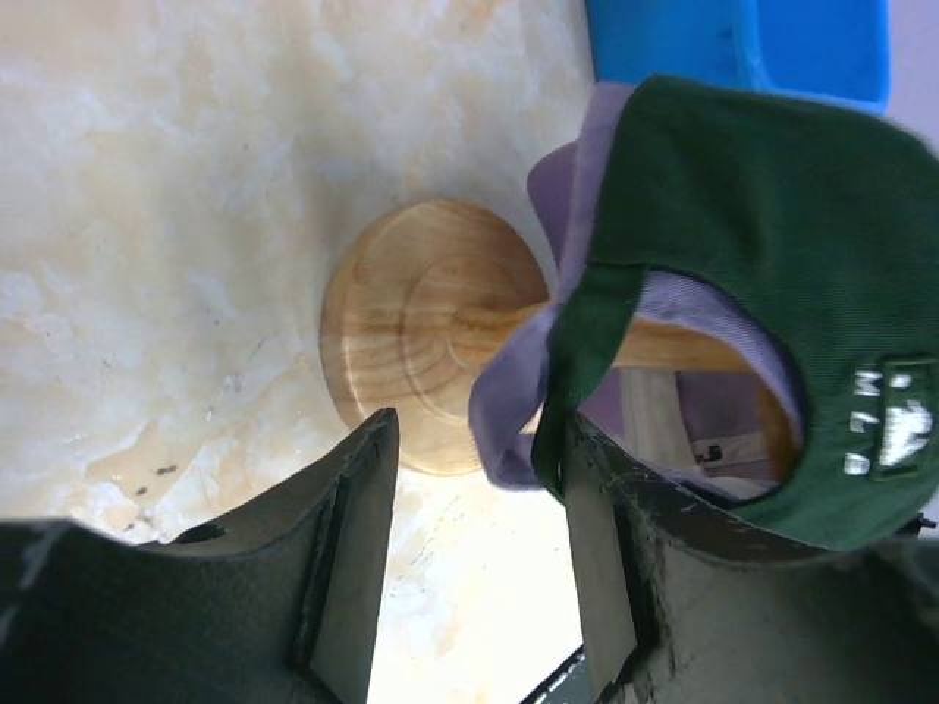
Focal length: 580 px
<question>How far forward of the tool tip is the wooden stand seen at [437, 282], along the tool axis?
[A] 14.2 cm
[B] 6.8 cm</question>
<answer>A</answer>
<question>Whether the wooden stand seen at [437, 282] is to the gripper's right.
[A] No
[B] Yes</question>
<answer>A</answer>
